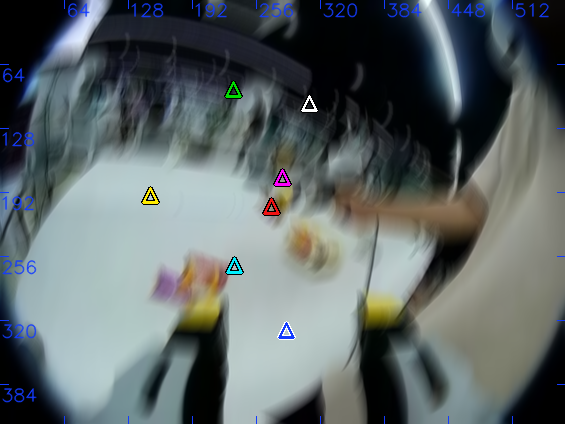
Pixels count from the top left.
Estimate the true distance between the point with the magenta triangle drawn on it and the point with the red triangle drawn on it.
39 inches.
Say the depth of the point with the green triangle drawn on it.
189 inches.
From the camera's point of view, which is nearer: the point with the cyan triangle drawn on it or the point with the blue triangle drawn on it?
The point with the blue triangle drawn on it.
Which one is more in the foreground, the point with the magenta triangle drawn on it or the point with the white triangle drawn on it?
The point with the magenta triangle drawn on it.
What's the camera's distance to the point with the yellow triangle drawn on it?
20 inches.
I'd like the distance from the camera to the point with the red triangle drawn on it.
16 inches.
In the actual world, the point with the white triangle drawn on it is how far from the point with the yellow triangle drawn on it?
230 inches.
